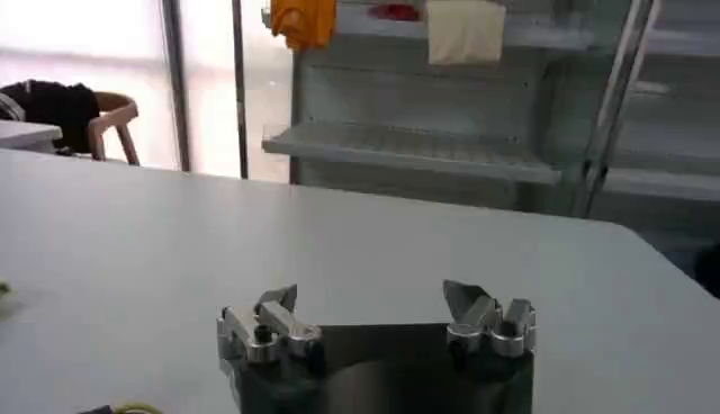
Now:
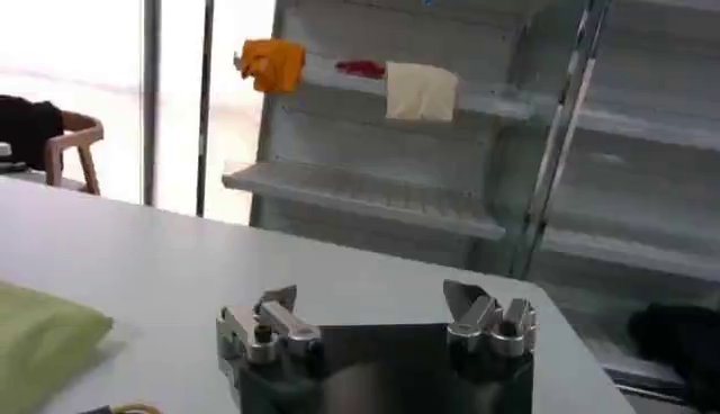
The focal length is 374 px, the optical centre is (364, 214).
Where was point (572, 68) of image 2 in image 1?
out of view
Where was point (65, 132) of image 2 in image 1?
[101, 112]
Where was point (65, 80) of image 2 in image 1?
[94, 60]
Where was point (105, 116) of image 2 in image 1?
[135, 93]
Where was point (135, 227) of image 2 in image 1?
[199, 195]
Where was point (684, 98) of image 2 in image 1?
out of view
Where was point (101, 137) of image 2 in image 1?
[136, 114]
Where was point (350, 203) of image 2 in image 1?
[395, 158]
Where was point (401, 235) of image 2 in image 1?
[444, 188]
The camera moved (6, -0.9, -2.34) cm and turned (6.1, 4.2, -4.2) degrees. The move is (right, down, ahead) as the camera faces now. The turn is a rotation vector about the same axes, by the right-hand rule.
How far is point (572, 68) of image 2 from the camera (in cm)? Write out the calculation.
In image 1: out of view, so can't triangulate
Depth ≈ 89.6 cm
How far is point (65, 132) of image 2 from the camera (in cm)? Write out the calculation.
In image 1: (101, 112)
Lens distortion: small
Corrected for the turn = (101, 112) rotated by (-6.1, -4.2, 4.2) degrees = (73, 129)
Parallax in x = 73 - 65 = 8 px, too small to triangulate
Depth ≈ 176.8 cm
